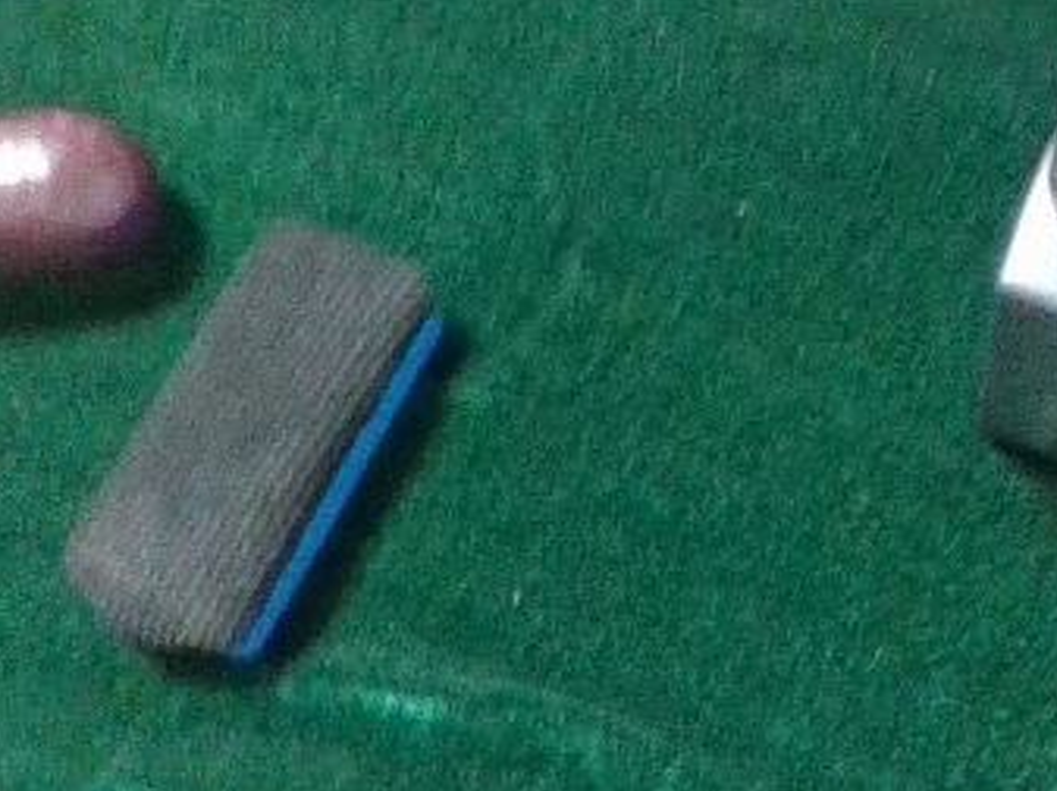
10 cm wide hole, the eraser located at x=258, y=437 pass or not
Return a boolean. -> True
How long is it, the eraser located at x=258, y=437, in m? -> 0.121
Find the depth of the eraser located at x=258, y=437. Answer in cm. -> 49.7
